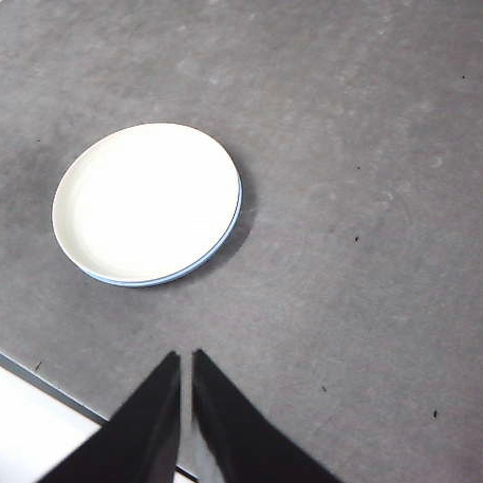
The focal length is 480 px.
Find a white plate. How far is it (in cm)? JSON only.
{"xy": [146, 202], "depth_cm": 52.7}
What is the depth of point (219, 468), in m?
0.083
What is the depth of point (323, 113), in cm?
54.5
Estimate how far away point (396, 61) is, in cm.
55.8
